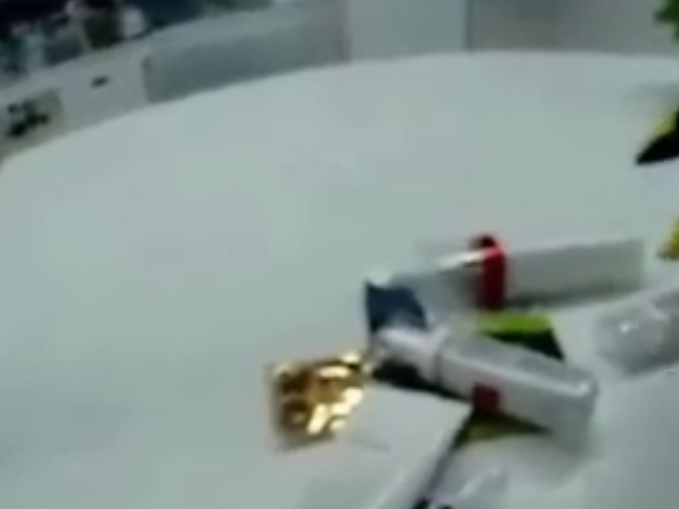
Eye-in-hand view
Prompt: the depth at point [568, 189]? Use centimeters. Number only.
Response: 52

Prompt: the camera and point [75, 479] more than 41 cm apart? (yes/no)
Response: no

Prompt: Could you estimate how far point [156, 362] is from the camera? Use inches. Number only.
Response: 14

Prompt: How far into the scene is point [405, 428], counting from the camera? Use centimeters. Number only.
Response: 25

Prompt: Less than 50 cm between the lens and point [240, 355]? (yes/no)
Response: yes

